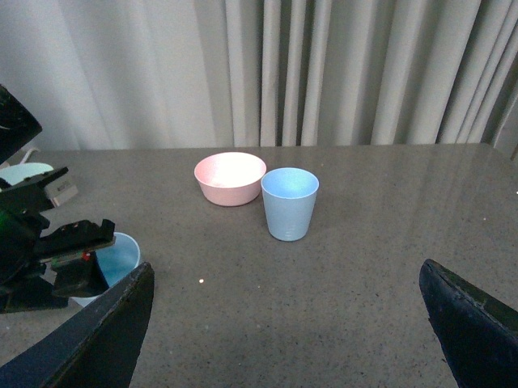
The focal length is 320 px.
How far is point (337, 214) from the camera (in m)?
0.50
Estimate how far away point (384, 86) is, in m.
0.66
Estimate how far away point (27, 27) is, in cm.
59.0
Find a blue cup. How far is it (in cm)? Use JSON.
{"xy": [290, 187], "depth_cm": 47.2}
